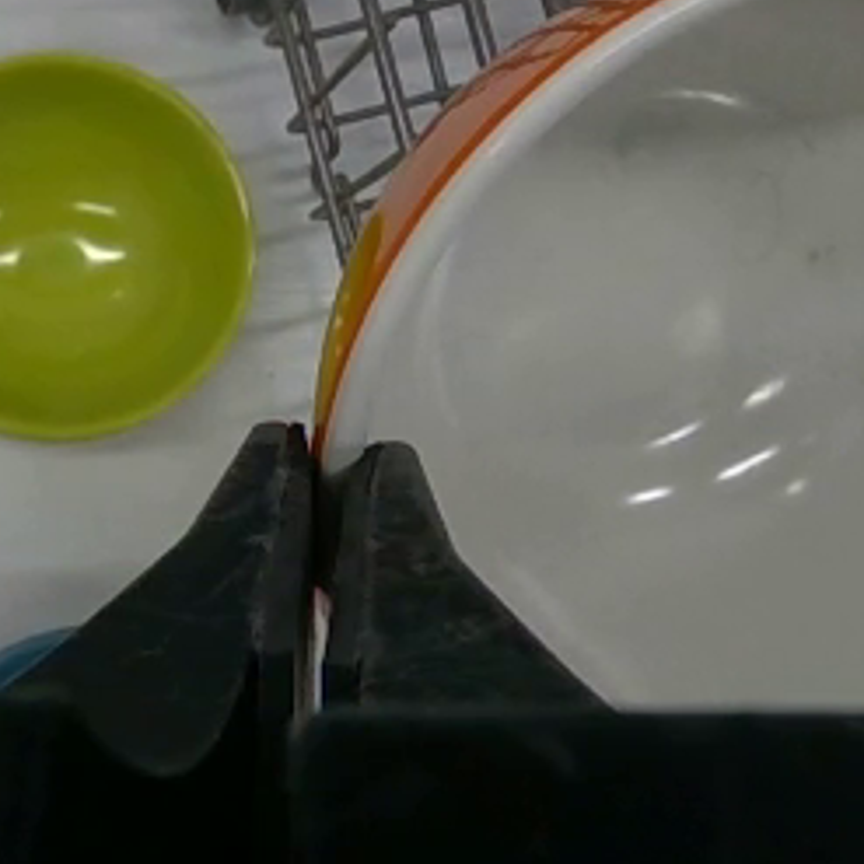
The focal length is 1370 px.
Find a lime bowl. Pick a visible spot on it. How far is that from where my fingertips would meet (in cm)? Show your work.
Where the fingertips would meet: at (346, 455), depth ≈ 14.9 cm
Lime bowl: at (54, 243), depth ≈ 43.0 cm
Forward = object depth - fingertip depth = 43.0 - 14.9 = 28.1 cm
Right of the fingertips ≈ -10.3 cm
Down from the fingertips ≈ -3.6 cm
Straight-line distance = √(forward² + right² + down²) = √(28.1² + (-10.3)² + (-3.6)²) = 30.1 cm
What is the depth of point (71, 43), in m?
0.461
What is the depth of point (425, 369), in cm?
17.5
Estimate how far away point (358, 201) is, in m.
0.461
